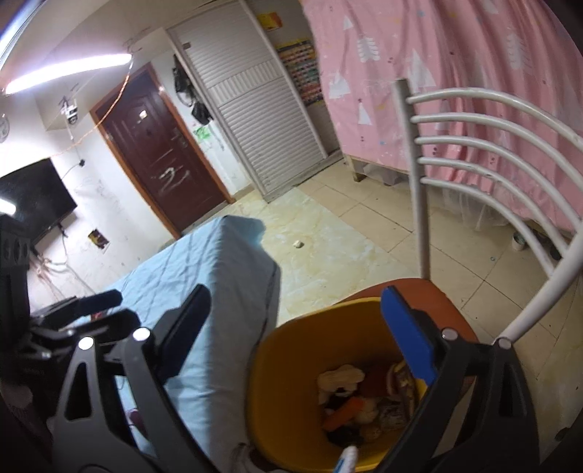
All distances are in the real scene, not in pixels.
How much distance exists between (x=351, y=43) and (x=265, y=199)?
1.577 metres

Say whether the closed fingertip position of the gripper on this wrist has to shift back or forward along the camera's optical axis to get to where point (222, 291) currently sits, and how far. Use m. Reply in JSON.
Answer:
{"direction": "forward", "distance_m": 0.113}

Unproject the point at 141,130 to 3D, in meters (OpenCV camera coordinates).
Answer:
(-1.728, -1.117, 1.907)

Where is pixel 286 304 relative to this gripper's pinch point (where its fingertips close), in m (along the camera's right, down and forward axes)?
(-0.048, 0.357, 1.006)

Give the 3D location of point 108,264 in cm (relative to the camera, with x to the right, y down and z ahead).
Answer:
(-159.2, 30.0, 140.4)

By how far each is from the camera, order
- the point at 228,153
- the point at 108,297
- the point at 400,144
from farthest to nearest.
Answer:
the point at 228,153 → the point at 400,144 → the point at 108,297

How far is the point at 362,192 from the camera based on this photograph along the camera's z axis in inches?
63.39

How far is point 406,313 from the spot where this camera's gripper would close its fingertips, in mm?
66

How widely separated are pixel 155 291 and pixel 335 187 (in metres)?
1.711

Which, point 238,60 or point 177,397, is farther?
point 238,60

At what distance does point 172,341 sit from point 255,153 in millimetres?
2007

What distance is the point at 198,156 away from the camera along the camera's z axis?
7.472 feet

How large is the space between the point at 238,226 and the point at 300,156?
1835 millimetres

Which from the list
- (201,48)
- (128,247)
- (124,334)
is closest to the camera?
(124,334)

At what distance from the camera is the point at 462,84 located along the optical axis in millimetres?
570

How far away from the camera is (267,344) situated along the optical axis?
26.8 cm

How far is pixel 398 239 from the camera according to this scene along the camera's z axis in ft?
3.695

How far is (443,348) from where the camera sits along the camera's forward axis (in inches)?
2.39

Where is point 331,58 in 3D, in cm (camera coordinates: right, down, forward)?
(23.2, -111.1, 112.7)

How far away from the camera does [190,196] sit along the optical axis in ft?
8.000

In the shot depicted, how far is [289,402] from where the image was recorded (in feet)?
0.831

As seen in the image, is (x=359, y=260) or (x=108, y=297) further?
(x=359, y=260)

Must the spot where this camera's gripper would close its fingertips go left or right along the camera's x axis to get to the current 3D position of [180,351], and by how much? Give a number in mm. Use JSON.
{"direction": "left", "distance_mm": 46}

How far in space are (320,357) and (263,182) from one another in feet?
6.178

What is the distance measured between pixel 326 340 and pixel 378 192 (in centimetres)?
139.1

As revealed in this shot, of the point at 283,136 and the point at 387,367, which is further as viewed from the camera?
the point at 283,136

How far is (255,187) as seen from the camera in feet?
6.849
